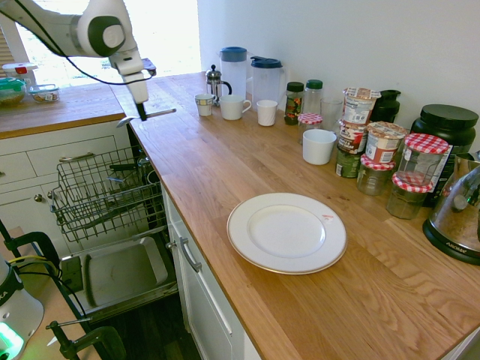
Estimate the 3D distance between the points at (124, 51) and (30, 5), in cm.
20.4
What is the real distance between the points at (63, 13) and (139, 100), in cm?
24.6
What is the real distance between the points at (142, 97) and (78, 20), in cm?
21.7
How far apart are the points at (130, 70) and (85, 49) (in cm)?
11.1
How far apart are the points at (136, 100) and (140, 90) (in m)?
0.031
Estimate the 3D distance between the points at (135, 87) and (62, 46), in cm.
17.8
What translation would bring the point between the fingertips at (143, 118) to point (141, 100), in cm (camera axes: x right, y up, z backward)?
4.0, 2.0, 13.9
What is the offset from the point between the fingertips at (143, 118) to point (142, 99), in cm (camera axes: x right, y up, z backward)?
4.4, 2.2, 13.8
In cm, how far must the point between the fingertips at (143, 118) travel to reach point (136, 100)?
14.7
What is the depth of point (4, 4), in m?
0.509
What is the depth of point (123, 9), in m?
0.712
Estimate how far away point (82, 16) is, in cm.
64.7
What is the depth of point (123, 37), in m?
0.711
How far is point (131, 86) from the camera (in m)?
0.763
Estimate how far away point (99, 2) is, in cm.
66.7
